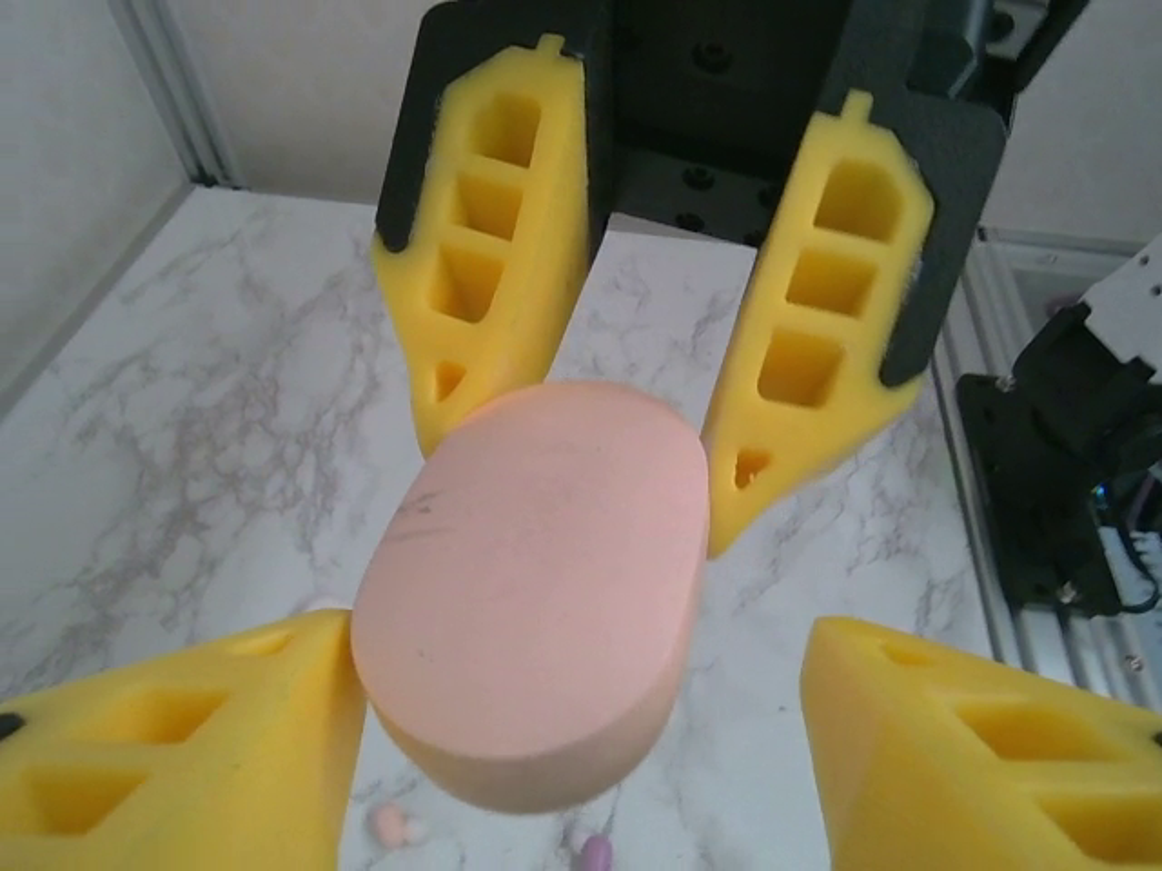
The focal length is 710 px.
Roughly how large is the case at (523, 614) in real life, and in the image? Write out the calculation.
Physical size ~ 5.5 cm
Endpoints: (482, 806), (575, 382)
Apparent size = sqrt((575 - 482)**2 + (806 - 382)**2) = 434 px
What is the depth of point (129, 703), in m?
0.065
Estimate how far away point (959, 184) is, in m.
0.094
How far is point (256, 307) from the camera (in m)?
0.604
